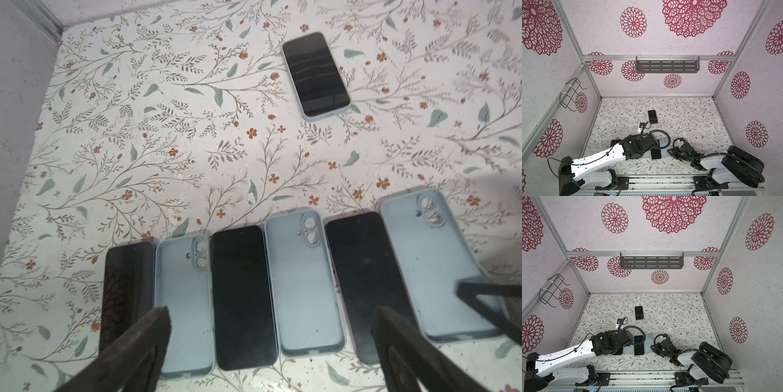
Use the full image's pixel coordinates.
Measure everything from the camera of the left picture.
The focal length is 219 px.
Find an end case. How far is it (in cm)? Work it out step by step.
Position in the image: (431, 265)
Edges: (402, 280), (473, 257)
Size in pixels = sqrt((473 - 402)^2 + (280 - 257)^2) = 75 px
Real size: about 8.4 cm
Depth = focal length * real size / size in pixels = 219 * 8.4 / 75 = 24.5 cm
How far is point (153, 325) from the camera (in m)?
0.08
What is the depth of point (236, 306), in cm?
26.1
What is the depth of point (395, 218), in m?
0.28
